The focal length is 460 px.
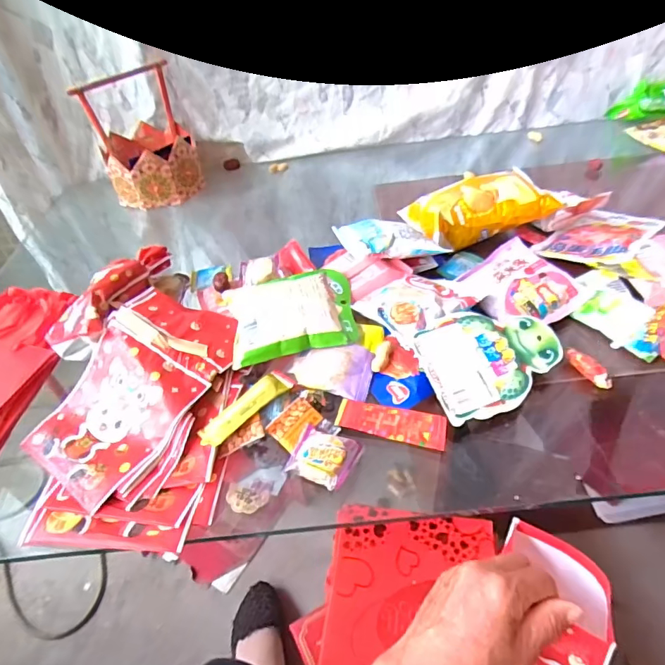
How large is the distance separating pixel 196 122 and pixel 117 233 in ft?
1.12

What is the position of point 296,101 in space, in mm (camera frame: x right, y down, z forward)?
(-71, -454, 908)

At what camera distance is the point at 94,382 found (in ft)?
1.67

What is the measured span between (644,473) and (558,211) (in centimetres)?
40.1

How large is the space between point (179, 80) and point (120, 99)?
0.13m

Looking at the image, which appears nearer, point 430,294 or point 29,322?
point 430,294

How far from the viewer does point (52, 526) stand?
41.1 cm

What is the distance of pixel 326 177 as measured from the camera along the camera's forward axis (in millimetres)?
1004

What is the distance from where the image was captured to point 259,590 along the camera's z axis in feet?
2.55

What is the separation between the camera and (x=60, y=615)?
81.9 centimetres

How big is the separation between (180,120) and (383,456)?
77.3 centimetres

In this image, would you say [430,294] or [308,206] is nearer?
[430,294]

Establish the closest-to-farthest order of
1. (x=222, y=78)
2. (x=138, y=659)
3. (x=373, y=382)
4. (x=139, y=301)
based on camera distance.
(x=373, y=382), (x=139, y=301), (x=138, y=659), (x=222, y=78)

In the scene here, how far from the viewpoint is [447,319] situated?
1.623 ft

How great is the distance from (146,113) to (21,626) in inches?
37.60

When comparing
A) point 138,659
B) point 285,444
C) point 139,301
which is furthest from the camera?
point 138,659

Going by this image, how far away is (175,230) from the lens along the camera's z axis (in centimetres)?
103.7

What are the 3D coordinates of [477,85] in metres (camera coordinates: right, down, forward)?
(0.281, -0.479, 0.896)

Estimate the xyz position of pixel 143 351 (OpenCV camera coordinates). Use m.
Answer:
(-0.203, 0.020, 0.495)

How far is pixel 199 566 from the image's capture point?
2.742 ft

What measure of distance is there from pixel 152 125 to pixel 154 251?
398 mm

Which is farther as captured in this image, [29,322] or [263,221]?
[263,221]

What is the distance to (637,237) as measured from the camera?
0.60m
